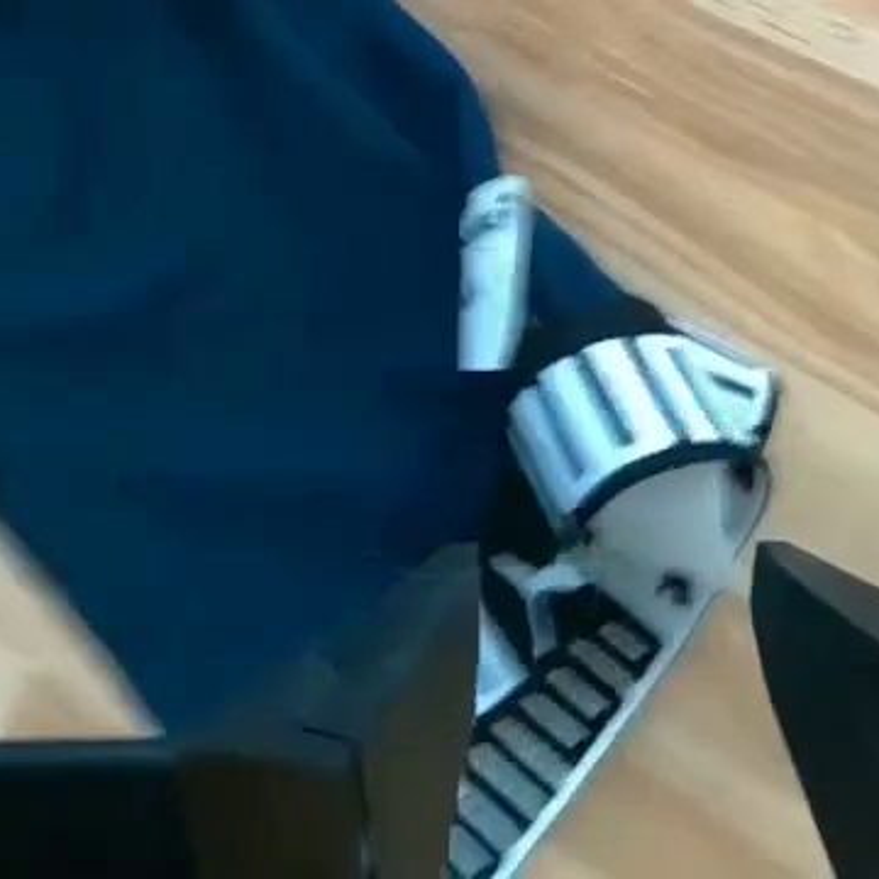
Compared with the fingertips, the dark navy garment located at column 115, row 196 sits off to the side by 0.14 metres left.
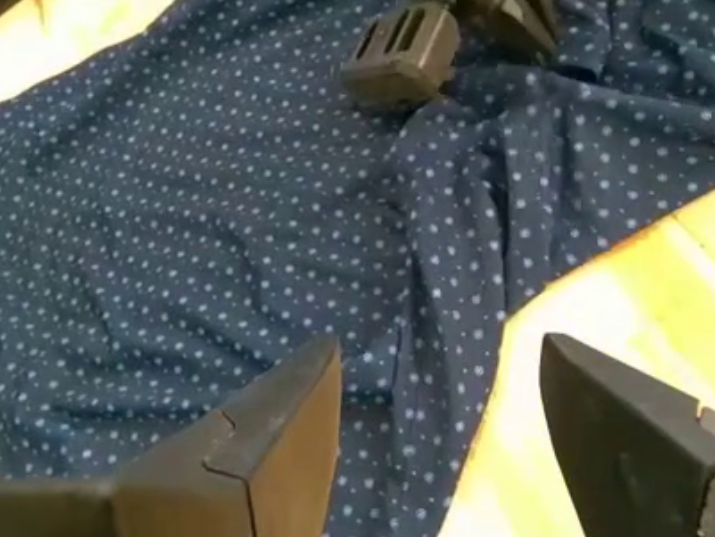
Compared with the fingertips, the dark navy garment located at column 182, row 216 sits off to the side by 0.16 metres left.
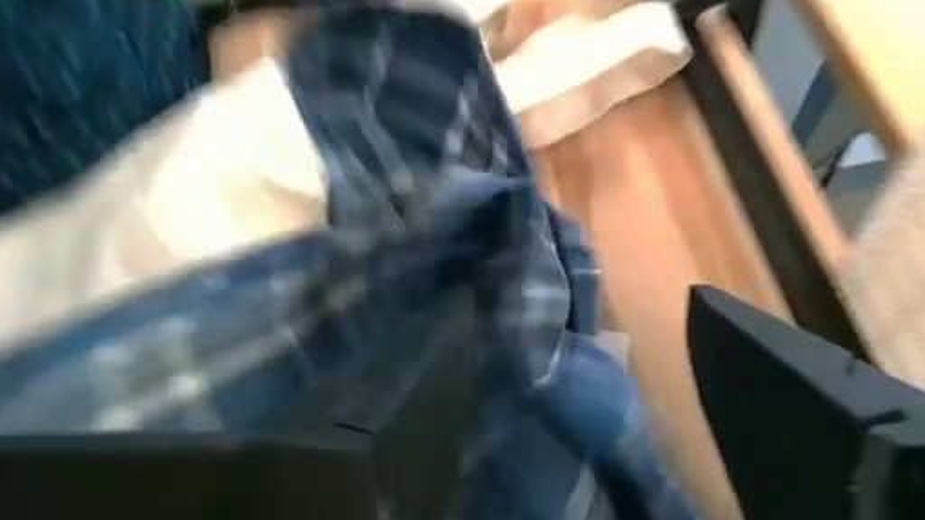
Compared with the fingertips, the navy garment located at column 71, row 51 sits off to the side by 0.27 metres left.
